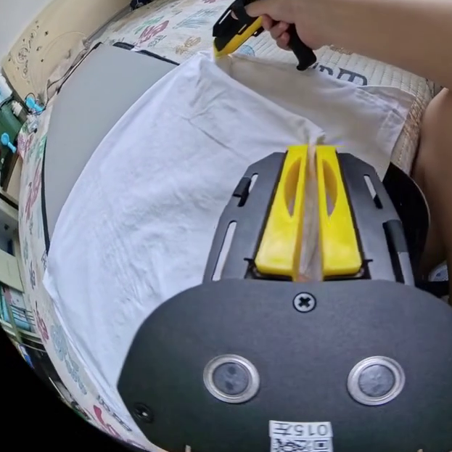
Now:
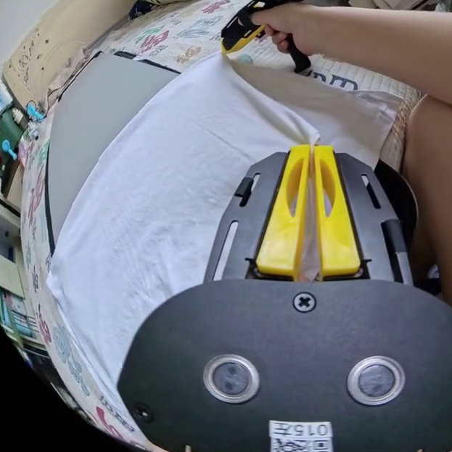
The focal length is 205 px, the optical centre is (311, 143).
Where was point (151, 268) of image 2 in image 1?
[143, 275]
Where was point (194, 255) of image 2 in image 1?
[186, 265]
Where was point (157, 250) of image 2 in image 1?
[148, 257]
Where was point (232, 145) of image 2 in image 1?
[227, 146]
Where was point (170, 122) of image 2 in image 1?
[164, 118]
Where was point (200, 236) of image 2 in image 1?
[192, 245]
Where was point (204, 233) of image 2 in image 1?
[195, 240]
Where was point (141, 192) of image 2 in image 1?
[132, 193]
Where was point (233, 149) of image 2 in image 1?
[228, 150]
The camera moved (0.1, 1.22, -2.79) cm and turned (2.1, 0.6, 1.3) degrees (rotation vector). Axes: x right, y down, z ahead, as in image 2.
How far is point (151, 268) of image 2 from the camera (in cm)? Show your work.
Same point in image 1: (143, 275)
Lens distortion: too large to triangulate
Depth ≈ 19.3 cm
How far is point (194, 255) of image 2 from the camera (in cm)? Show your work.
Same point in image 1: (186, 265)
Lens distortion: too large to triangulate
Depth ≈ 20.3 cm
